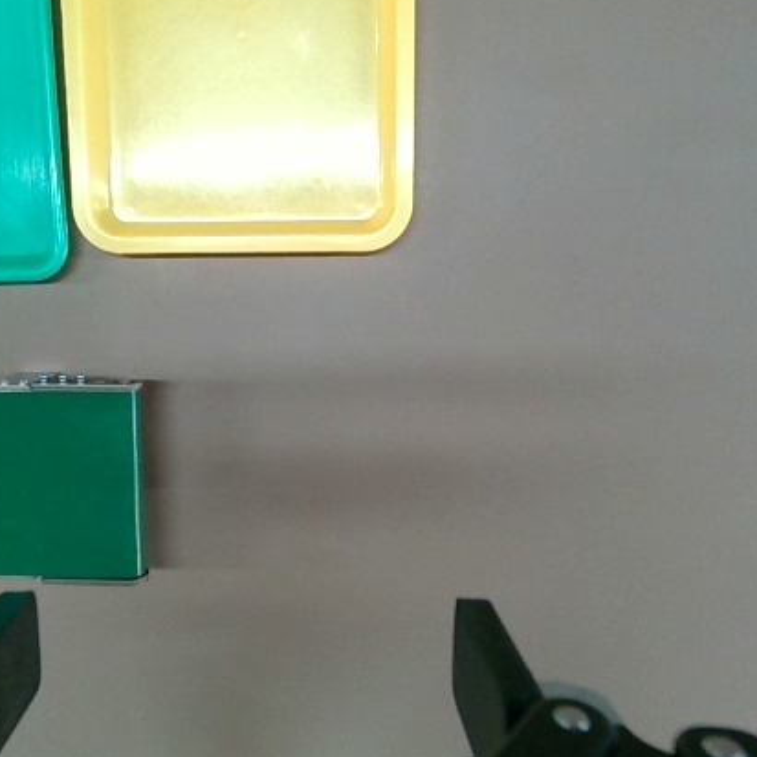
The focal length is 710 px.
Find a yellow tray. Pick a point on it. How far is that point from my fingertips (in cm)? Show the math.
Where the fingertips would meet: at (252, 614), depth ≈ 16.4 cm
Yellow tray: at (241, 43), depth ≈ 55.5 cm
Ahead = object depth - fingertip depth = 55.5 - 16.4 = 39.1 cm
Right of the fingertips ≈ -3.5 cm
Down from the fingertips ≈ -30.6 cm
Distance = √(ahead² + right² + down²) = √(39.1² + (-3.5)² + (-30.6)²) = 49.8 cm
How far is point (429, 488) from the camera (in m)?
0.60
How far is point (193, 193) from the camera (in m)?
0.57
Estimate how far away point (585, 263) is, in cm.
57.1
